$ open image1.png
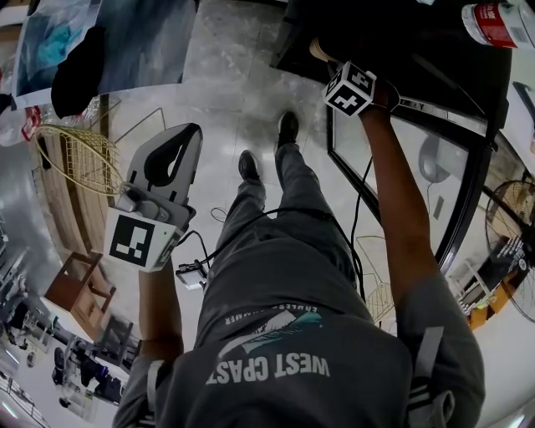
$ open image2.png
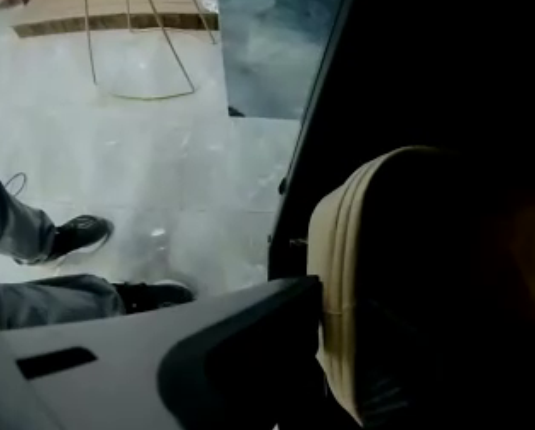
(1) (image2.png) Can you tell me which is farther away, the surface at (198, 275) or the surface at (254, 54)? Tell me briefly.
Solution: The surface at (198, 275) is farther.
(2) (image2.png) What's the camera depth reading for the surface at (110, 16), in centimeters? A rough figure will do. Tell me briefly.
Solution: It's about 99 cm away.
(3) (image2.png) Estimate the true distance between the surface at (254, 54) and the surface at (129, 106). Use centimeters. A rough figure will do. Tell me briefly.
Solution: Looks like 60 cm.
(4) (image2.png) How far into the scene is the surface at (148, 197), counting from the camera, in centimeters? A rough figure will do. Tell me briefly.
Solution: Roughly 87 cm.
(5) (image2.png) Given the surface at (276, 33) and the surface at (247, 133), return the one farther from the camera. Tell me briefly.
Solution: It's the surface at (247, 133).
